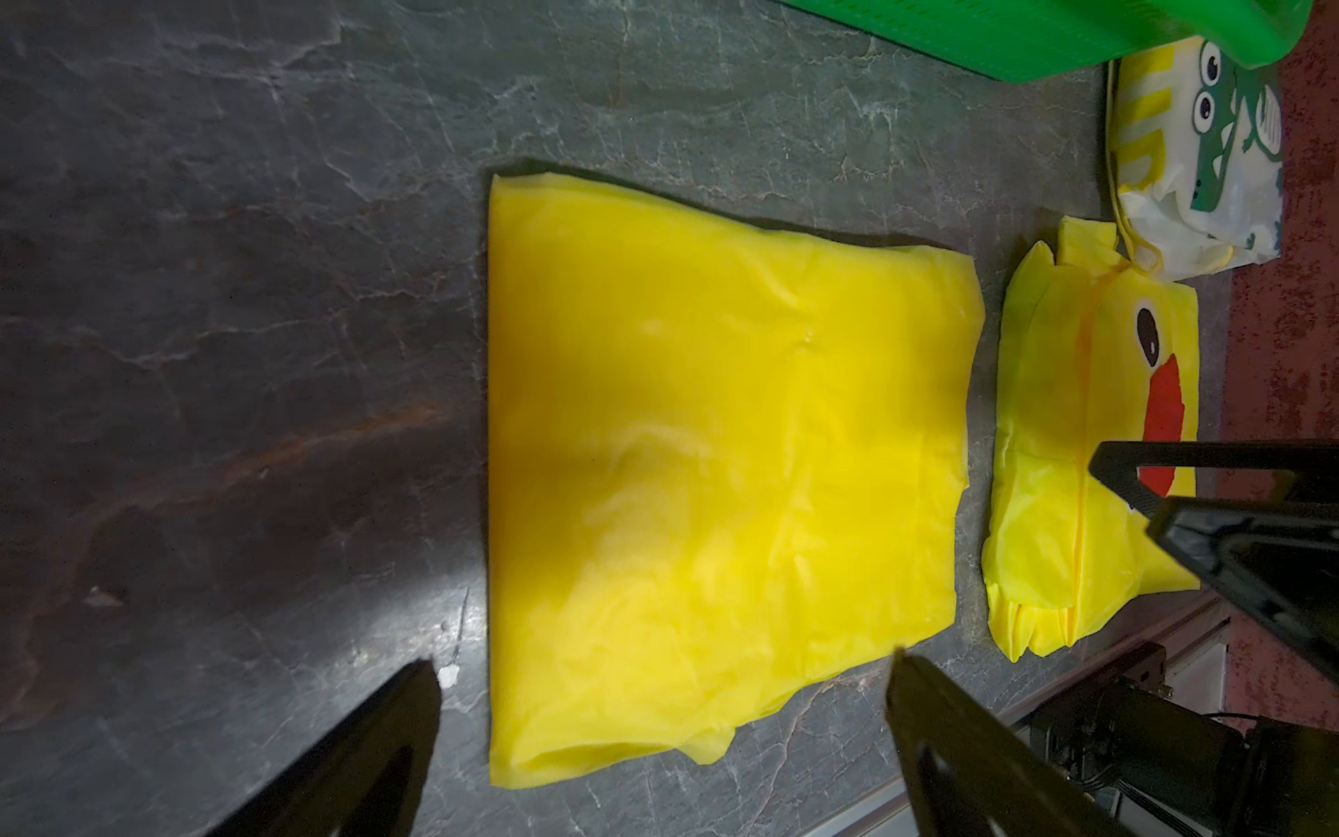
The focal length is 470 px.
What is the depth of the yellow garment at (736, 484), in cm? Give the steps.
Actual size ≈ 17.8 cm
Opposite edges: (736, 222), (736, 727)
Size in pixels = 727 - 222 = 505 px
Distance = focal length × actual size / size in pixels = 470 × 17.8 / 505 = 16.6 cm
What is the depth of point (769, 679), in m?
0.188
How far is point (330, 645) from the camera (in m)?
0.130
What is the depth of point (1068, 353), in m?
0.270
